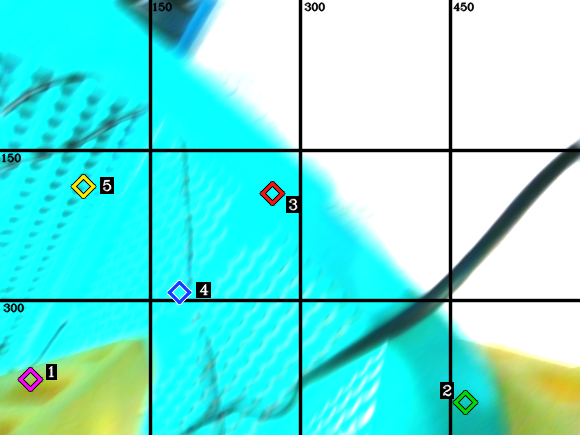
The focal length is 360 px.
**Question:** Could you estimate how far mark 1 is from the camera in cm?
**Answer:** 7.2cm

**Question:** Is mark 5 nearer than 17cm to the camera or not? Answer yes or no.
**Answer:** no

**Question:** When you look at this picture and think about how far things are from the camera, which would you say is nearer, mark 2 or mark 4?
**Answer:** mark 2

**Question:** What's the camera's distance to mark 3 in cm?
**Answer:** 8.0cm

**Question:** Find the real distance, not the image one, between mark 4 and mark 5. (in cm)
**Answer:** 10.1cm

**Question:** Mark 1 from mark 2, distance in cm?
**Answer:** 8.5cm

